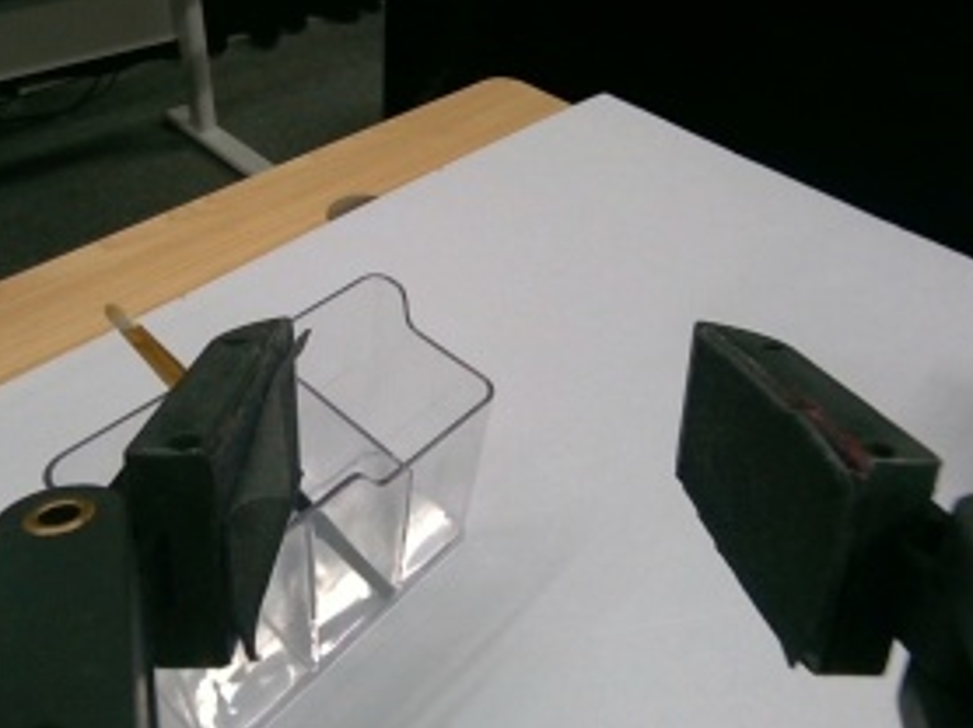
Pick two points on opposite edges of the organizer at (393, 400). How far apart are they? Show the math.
True size ≈ 14.4 cm
Edges: (265, 722), (416, 326)
Size in pixels = √((416 - 265)² + (722 - 326)²) = 424 px
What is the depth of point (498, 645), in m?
0.280
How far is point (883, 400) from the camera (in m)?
0.383
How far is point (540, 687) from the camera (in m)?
0.270
